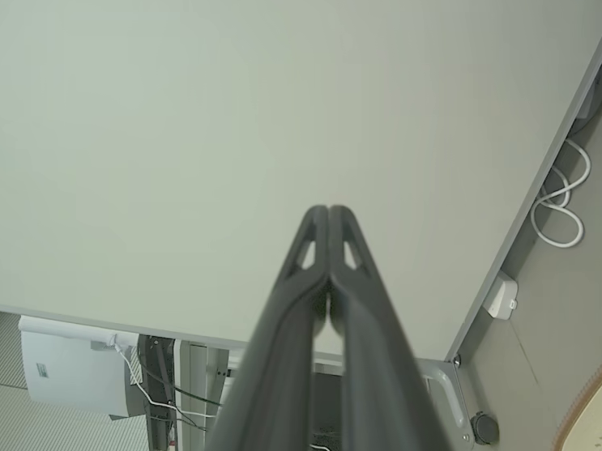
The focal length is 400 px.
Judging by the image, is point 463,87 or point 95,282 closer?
point 463,87

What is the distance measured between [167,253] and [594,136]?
33.83 inches

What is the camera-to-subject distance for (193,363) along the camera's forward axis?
1.23 m

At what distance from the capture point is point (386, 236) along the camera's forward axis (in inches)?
31.31

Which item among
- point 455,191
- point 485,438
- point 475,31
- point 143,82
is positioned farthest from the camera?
point 485,438

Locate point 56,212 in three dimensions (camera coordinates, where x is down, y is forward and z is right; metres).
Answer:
(-0.026, 0.810, -0.481)

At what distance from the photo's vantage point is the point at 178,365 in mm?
1127

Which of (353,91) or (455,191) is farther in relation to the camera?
(455,191)

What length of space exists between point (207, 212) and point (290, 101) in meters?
0.28

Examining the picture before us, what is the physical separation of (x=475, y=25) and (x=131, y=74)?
1.814 ft

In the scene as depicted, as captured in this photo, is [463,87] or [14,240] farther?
[14,240]

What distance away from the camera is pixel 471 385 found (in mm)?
998

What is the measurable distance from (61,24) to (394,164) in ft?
1.92

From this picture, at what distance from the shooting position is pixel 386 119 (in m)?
0.66

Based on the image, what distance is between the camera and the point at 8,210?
2.674 feet

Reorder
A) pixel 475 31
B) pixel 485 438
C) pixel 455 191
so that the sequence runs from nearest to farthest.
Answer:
pixel 475 31, pixel 455 191, pixel 485 438

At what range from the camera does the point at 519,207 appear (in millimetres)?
741

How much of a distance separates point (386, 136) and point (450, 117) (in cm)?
11.5

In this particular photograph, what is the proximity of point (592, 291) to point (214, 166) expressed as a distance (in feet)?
2.28

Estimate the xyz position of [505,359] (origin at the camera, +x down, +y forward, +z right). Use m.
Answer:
(0.299, 0.859, 0.454)

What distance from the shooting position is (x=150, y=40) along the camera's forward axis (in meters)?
0.62

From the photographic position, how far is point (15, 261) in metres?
0.89

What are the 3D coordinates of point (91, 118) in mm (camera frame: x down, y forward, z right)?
(-185, 696, -362)
